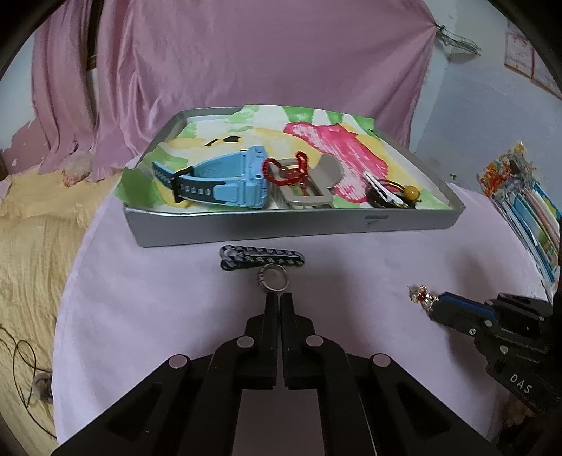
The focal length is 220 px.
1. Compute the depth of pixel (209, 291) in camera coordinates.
0.127 m
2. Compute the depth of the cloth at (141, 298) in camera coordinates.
0.114 m
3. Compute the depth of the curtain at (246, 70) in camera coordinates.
0.652 m
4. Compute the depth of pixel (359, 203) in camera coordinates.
0.205 m
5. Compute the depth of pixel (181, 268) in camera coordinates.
0.134 m
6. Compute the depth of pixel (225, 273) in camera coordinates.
0.137 m
